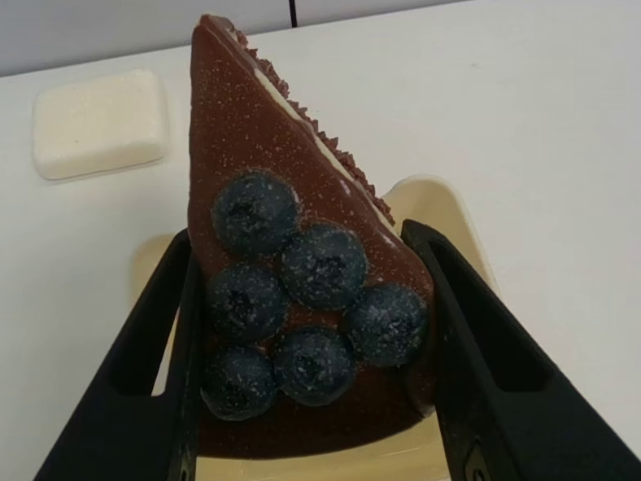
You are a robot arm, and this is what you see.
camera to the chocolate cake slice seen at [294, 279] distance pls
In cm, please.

10.7

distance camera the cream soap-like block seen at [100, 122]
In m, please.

0.328

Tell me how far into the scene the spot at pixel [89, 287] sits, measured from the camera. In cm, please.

31.5

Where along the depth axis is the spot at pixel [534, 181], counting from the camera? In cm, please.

33.5

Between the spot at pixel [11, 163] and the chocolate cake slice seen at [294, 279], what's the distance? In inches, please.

13.0

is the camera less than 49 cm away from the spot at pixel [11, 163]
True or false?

true

